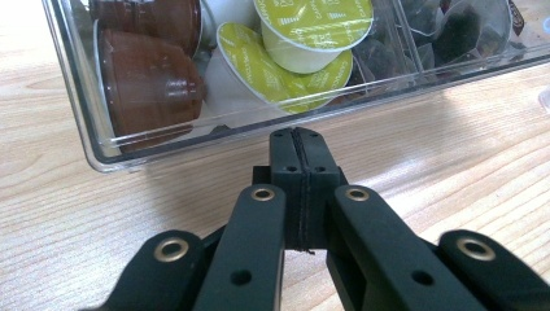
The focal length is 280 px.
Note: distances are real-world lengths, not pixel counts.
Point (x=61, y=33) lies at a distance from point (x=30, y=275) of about 12 cm.
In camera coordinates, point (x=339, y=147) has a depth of 20 cm.
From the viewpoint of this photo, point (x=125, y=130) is 9 cm away.
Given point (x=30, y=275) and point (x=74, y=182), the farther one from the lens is point (x=74, y=182).
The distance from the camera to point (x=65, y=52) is 9 cm.
